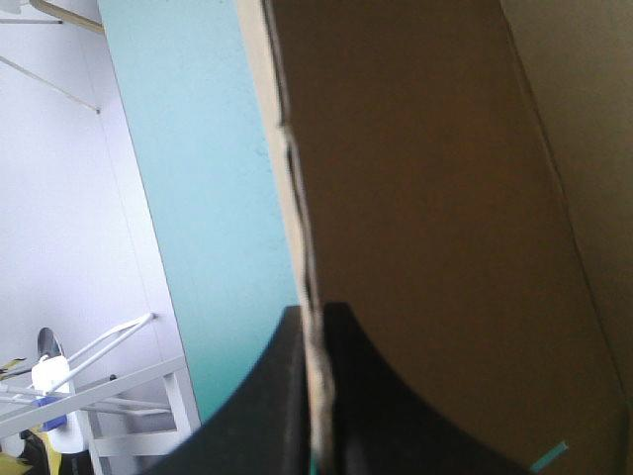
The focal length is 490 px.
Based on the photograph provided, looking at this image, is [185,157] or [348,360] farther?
[185,157]

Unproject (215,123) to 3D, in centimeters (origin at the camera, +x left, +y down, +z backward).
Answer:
(9.3, -8.6, -46.8)

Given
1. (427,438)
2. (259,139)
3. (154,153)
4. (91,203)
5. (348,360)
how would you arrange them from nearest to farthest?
(427,438) → (348,360) → (259,139) → (154,153) → (91,203)

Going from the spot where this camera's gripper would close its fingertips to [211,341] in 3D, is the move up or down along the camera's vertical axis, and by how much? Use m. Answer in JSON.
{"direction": "down", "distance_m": 0.105}

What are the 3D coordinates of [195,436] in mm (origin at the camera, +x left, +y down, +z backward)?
(16, 31, -68)

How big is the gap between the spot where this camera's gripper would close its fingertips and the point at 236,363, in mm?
400

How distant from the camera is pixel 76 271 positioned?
242.0 centimetres

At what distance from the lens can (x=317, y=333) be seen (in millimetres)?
101

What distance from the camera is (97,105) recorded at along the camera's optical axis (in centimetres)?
210.4

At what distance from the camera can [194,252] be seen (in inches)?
20.46

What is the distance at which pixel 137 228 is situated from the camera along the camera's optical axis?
1.987m

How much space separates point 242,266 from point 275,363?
383 millimetres

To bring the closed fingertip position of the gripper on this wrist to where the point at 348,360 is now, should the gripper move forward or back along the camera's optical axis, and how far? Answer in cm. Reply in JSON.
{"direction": "back", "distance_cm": 3.1}

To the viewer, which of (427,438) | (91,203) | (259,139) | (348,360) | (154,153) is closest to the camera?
(427,438)

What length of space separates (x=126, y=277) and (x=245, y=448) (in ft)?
7.232

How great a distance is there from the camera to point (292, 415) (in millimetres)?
73

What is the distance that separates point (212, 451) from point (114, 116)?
85.02 inches

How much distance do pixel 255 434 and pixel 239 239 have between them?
1.318 feet

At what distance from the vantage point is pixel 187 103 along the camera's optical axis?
494mm

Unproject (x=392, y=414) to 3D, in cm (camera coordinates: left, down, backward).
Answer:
(-1.2, 2.9, -7.2)

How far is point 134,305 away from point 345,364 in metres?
2.166

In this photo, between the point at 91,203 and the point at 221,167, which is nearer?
the point at 221,167

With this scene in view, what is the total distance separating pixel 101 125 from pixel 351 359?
224.6 centimetres

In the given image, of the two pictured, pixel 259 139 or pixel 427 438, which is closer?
pixel 427 438

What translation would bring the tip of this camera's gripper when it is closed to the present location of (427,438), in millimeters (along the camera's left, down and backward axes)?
(-14, -2, 55)

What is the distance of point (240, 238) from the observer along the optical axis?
0.463m

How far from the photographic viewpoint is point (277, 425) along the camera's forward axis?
70mm
